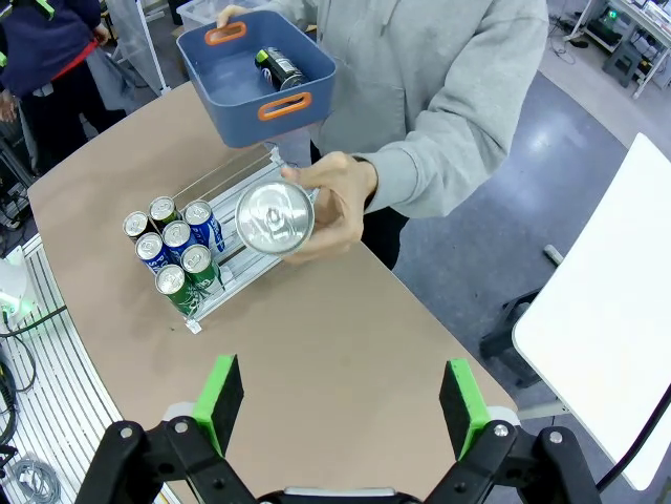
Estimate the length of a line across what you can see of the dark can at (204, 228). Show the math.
Physical size: about 4.7 cm
Edges: (194, 234), (217, 221)
Size in pixels = sqrt((217 - 194)^2 + (234 - 221)^2) = 26 px
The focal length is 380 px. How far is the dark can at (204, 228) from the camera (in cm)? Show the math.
Distance = focal length * physical size / size in pixels = 380 * 4.7 / 26 = 68.7 cm
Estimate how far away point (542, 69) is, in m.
2.603
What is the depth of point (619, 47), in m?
2.529
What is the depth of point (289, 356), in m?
0.675
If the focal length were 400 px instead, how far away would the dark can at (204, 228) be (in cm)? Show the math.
Distance = focal length * physical size / size in pixels = 400 * 4.7 / 26 = 72.3 cm
